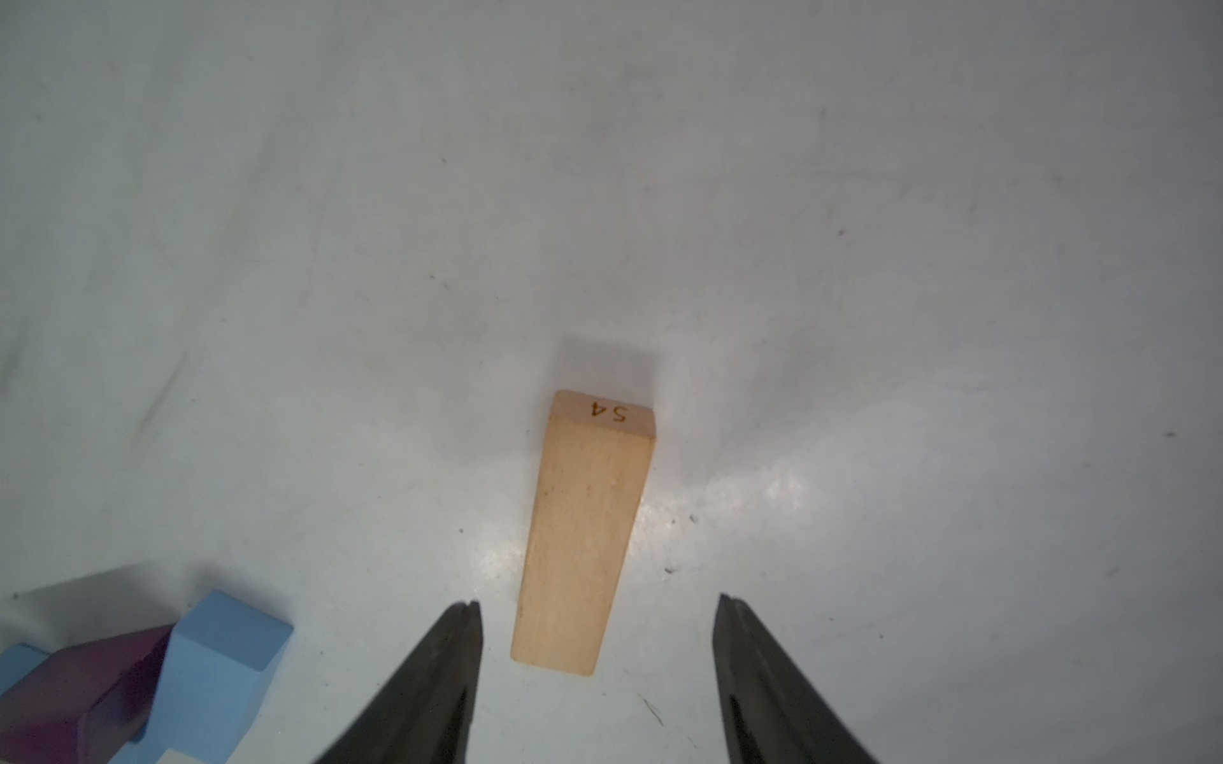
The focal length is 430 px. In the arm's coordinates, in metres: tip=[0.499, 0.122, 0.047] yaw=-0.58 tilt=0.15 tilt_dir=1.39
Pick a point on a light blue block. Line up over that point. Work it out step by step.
Light blue block: pixel (227, 643)
Where the gripper would land: (606, 578)
Offset right in the image ≈ -0.117 m
Offset up in the image ≈ -0.036 m
Image right, in the arm's axes = (cos(yaw), sin(yaw)) = (cos(-0.58), sin(-0.58)) = (0.836, -0.548)
Image up, in the arm's axes = (-sin(yaw), cos(yaw)) = (0.548, 0.836)
Move = offset right × image right + offset up × image up = -0.117 × (0.836, -0.548) + (-0.036) × (0.548, 0.836) = (-0.118, 0.034) m
Goal = tip + move = (0.499, 0.122) + (-0.118, 0.034) = (0.381, 0.156) m
Distance to move = √((-0.118)² + 0.034²) = 0.123 m
Lined up before moving (within 0.02 m)? 0.123 ≥ 0.02, so no
